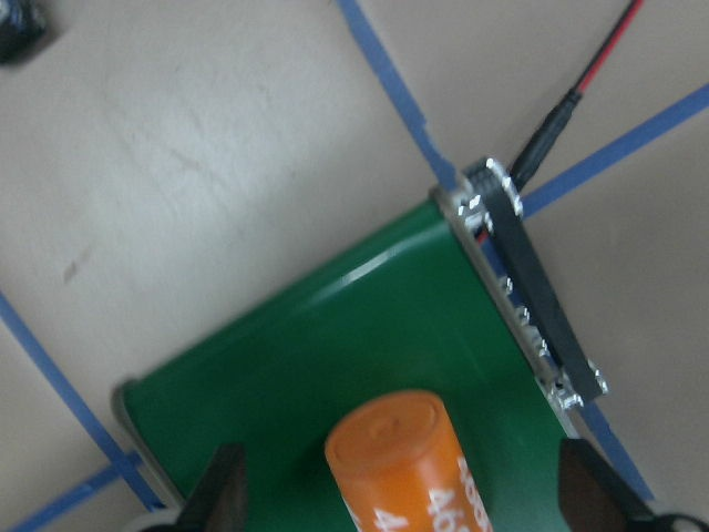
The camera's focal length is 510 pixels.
distant one of the surface at (461, 430), the surface at (24, 405): surface at (24, 405)
the surface at (211, 177) vs the surface at (183, 431) farther: surface at (211, 177)
farther from viewpoint the surface at (239, 448) vs the surface at (598, 226): surface at (598, 226)
